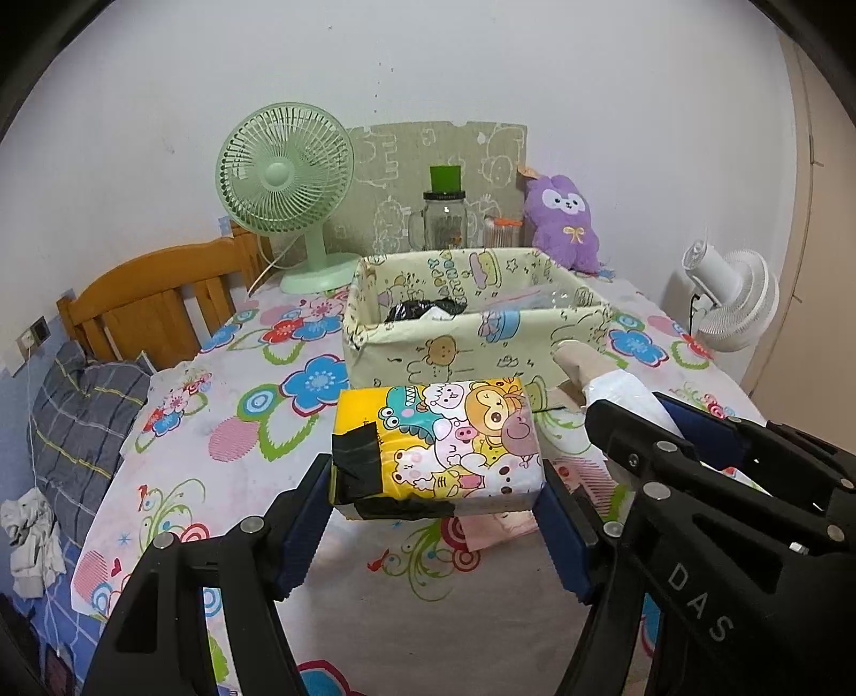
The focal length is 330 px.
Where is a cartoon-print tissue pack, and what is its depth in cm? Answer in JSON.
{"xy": [450, 448], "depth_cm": 11.0}
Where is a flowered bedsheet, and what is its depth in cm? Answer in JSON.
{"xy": [396, 607], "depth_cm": 15.1}
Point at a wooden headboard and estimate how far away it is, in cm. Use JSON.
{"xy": [153, 330], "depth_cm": 67.5}
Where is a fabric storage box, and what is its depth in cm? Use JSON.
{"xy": [480, 344], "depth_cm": 21.2}
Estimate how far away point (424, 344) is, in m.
0.204
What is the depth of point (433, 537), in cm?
18.7
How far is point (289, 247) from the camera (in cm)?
63.6
